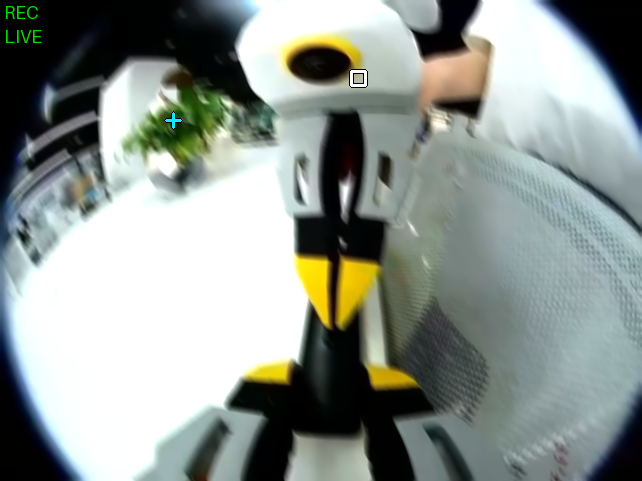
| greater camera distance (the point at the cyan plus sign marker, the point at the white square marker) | The point at the cyan plus sign marker. |
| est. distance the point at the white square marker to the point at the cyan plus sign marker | 61.1 cm. |
